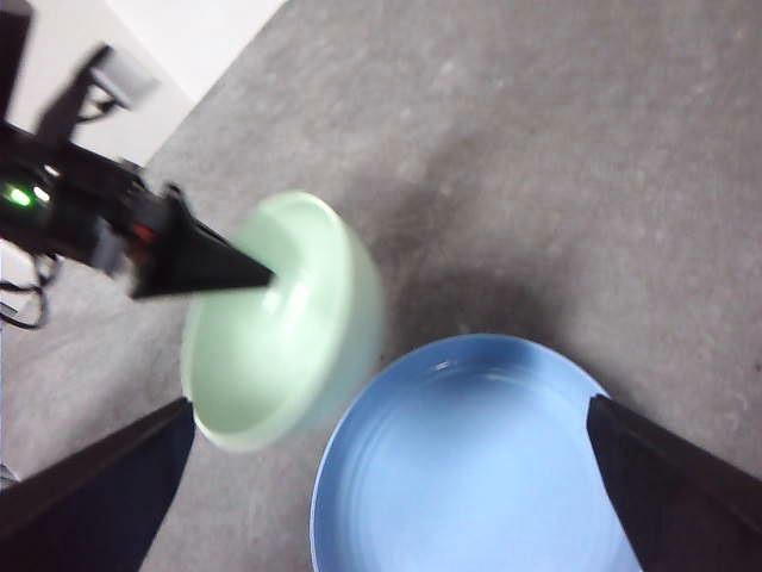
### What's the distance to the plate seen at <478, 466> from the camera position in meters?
0.332 metres

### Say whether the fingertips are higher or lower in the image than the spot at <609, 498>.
higher

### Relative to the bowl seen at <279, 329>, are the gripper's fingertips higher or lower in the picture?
lower

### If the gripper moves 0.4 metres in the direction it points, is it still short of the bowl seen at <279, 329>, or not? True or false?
false

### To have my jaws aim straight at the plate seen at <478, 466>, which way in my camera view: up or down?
down

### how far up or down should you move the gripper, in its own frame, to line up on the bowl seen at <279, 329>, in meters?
down 0.091 metres

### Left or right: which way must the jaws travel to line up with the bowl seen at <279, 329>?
left

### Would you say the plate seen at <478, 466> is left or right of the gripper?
right

